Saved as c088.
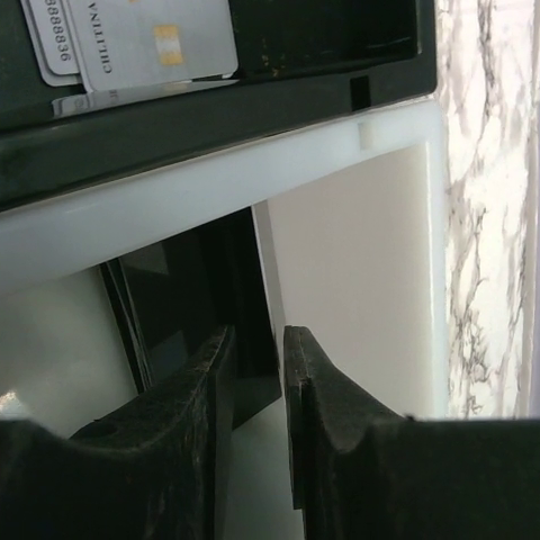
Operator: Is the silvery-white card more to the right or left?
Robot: left
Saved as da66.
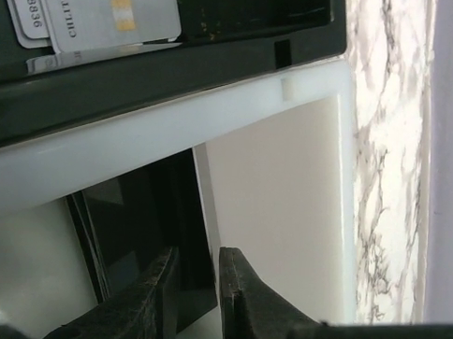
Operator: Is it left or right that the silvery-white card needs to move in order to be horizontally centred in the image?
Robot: right
